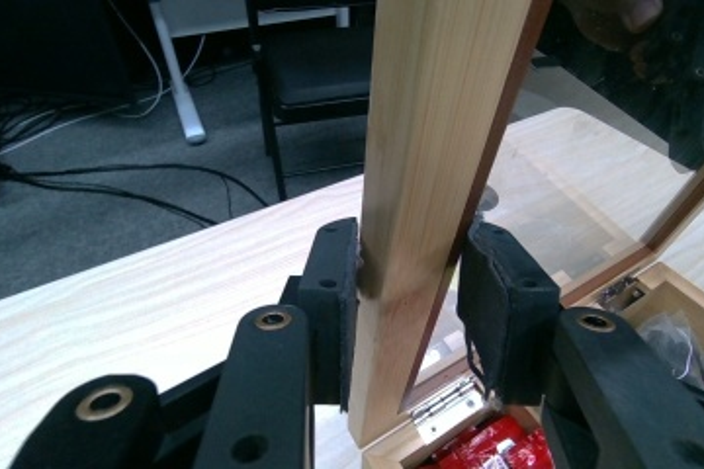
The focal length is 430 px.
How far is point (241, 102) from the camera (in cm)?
182.2
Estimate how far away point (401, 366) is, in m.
0.153
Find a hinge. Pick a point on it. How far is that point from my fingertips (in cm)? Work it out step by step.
Where the fingertips would meet: pixel (411, 262), depth ≈ 11.4 cm
Hinge: pixel (454, 405), depth ≈ 20.7 cm
Ahead = object depth - fingertip depth = 20.7 - 11.4 = 9.3 cm
Right of the fingertips ≈ 2.9 cm
Down from the fingertips ≈ 7.6 cm
Distance = √(ahead² + right² + down²) = √(9.3² + 2.9² + 7.6²) = 12.4 cm
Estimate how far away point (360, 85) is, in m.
1.059
